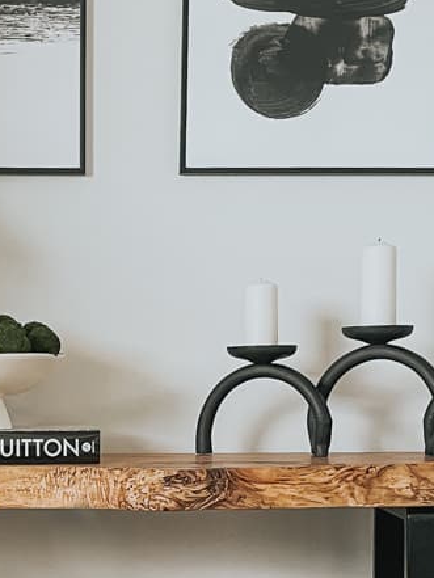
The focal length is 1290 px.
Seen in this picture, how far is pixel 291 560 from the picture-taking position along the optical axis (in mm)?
2339

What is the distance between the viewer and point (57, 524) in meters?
2.31

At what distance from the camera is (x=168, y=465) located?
1.94 meters

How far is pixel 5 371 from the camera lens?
6.58ft

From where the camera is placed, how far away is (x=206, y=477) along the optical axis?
1874mm

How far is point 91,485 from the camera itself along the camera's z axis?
6.17 feet

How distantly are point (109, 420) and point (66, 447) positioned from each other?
1.24 ft

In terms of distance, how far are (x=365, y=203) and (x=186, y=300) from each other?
14.4 inches

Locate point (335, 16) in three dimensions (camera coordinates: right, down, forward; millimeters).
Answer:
(207, -480, 2356)

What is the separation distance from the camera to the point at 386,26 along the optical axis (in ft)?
7.76

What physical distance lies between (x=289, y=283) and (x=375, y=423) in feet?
0.98

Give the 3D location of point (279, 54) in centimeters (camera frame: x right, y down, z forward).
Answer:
(11, -41, 235)

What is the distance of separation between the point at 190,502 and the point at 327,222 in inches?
27.3

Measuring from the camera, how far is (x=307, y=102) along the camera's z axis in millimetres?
2350

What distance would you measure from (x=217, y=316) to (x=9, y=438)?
0.55 metres

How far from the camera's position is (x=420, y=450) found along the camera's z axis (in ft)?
7.74

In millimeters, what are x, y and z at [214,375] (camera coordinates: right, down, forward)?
(-5, 157, 2340)

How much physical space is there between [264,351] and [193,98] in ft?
1.62
